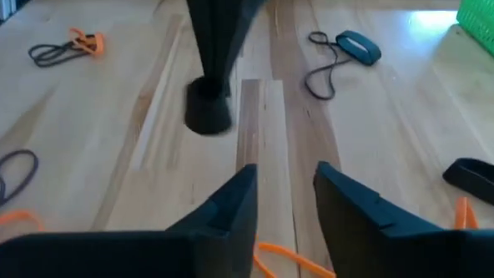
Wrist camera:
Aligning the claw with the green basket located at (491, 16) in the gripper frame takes 26.6 centimeters right and 6.7 centimeters up.
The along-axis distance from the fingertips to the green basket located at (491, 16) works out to 26.2 centimeters.
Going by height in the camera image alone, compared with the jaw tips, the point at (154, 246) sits lower.
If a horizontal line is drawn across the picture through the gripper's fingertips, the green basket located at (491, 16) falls above it.
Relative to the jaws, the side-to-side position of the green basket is 26.6 centimeters right.
